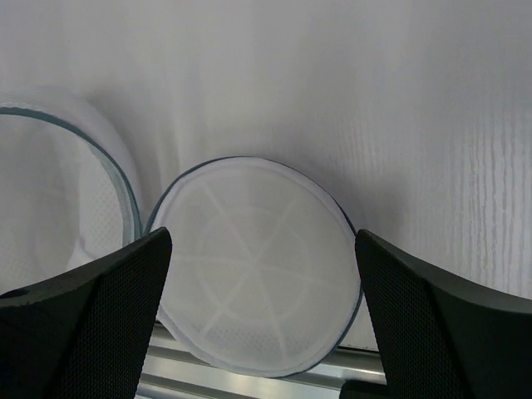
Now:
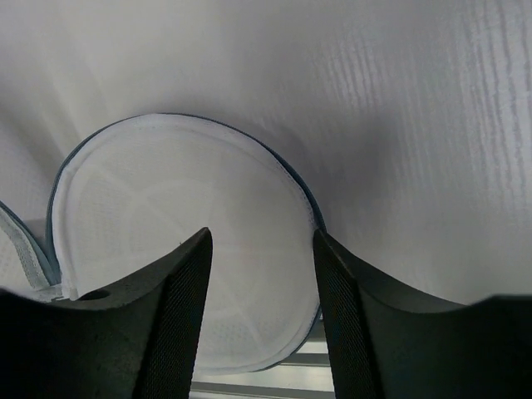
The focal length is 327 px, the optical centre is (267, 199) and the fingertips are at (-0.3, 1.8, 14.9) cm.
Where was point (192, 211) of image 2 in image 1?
[259, 234]
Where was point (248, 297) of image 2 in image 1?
[285, 313]
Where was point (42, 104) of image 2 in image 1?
[159, 137]
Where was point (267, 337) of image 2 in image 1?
[292, 349]
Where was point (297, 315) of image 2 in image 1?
[323, 336]
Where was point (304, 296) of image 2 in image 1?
[333, 322]
